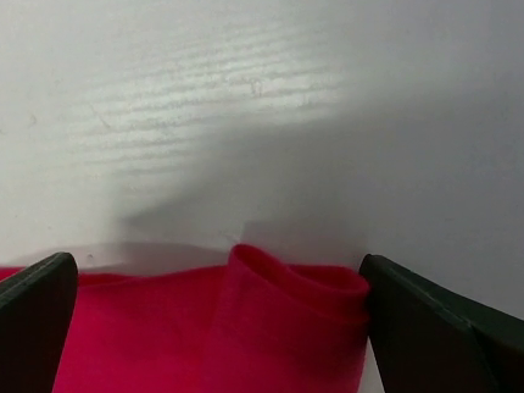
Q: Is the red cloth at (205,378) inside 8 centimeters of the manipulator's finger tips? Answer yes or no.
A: yes
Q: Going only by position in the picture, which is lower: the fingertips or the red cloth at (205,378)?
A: the red cloth at (205,378)
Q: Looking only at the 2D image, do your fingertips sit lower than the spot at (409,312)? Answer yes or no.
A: no
